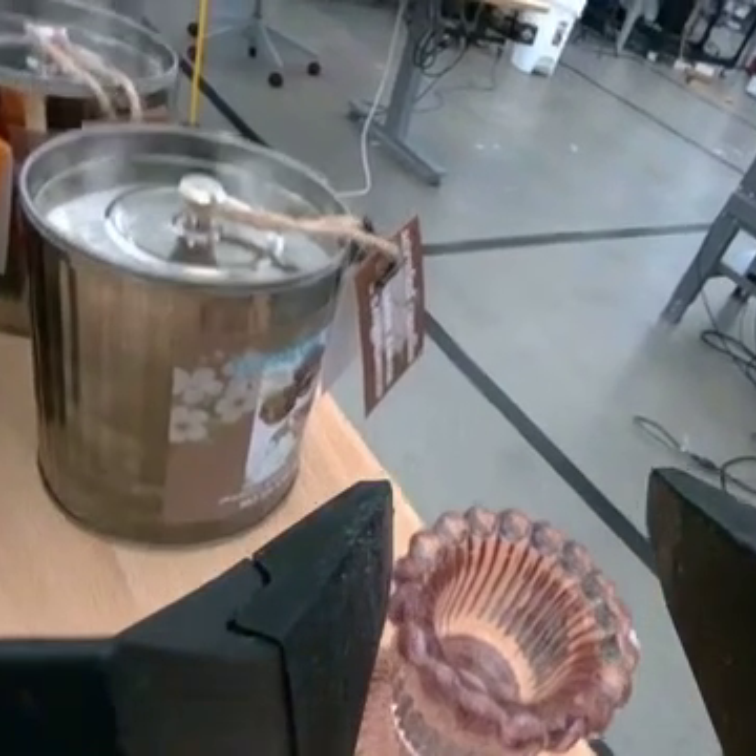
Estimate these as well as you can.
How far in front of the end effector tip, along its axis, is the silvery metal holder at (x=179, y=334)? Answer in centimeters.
4.4 cm
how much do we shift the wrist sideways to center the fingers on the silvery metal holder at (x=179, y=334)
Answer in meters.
Left: 0.070 m
